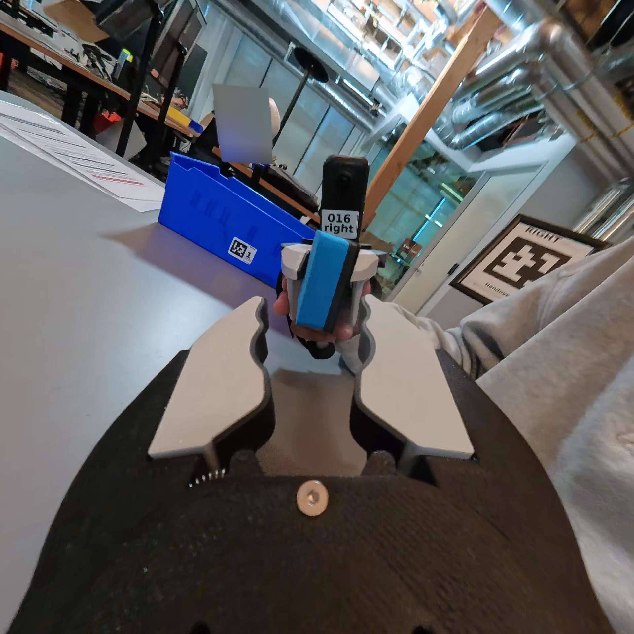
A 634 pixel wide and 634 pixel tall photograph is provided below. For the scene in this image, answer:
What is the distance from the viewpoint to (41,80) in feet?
13.57

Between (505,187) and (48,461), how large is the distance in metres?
4.21

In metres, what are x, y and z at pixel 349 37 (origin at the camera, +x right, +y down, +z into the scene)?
(0.429, -3.731, 3.546)

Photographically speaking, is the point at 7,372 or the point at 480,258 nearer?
the point at 7,372

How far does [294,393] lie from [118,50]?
16.451 feet

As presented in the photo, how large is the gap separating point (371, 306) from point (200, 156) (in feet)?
12.38

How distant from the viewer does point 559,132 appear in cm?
261.6

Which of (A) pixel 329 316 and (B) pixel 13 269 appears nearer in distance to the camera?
(A) pixel 329 316

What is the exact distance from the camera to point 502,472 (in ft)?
0.19

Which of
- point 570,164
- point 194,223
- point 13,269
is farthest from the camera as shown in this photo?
point 570,164

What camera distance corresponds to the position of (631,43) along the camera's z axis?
174.0 cm

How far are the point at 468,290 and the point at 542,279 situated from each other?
1.685ft

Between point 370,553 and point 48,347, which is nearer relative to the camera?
point 370,553

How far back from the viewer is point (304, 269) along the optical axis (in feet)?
0.55

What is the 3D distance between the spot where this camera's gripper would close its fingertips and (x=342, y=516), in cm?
10.7

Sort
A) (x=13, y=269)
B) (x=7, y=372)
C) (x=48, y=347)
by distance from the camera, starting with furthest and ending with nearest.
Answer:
(x=13, y=269)
(x=48, y=347)
(x=7, y=372)

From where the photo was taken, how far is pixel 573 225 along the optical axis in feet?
8.71

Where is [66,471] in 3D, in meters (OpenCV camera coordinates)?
(-0.115, 0.071, 0.122)

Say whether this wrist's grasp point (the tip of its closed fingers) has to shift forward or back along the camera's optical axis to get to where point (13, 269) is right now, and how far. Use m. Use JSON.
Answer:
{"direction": "forward", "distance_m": 0.050}

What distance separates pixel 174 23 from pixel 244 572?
154.8cm

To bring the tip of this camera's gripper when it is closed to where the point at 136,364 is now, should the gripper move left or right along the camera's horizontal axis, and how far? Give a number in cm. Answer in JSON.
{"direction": "left", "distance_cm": 12.6}

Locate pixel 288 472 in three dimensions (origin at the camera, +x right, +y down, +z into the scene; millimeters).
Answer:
(-20, 109, 186)

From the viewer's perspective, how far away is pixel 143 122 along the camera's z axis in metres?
3.14

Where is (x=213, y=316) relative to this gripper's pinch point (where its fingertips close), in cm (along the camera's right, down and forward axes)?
(-11.1, 0.9, 14.6)

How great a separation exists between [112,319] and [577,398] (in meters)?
0.40

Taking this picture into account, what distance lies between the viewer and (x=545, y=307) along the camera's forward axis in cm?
32.9

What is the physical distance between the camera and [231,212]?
0.40 m
